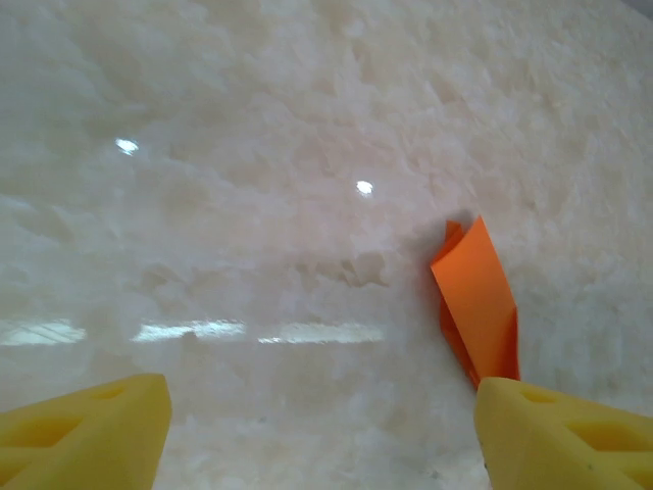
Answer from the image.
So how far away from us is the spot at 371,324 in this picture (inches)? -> Depth: 11.9 inches.
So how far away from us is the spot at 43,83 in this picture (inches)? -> Depth: 9.0 inches.
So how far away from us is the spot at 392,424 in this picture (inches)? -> Depth: 11.8 inches.
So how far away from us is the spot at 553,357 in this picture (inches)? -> Depth: 15.5 inches.
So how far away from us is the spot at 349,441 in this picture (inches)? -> Depth: 11.1 inches.
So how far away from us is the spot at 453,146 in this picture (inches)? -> Depth: 14.6 inches.
